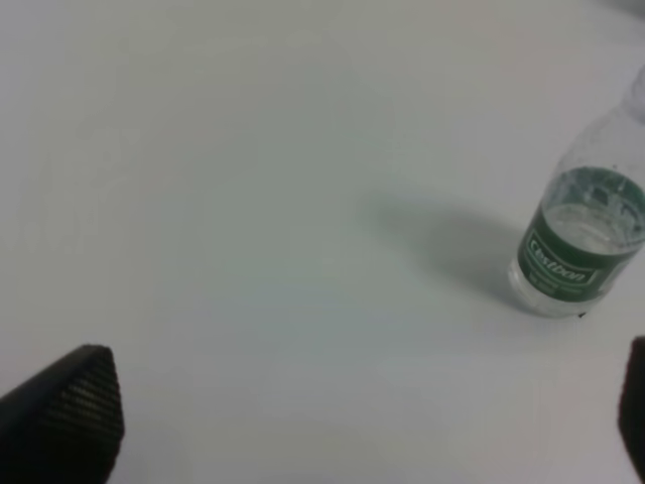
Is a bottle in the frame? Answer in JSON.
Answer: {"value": true}
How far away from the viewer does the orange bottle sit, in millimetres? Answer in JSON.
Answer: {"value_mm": null}
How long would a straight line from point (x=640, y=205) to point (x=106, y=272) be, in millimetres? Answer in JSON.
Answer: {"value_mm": 328}
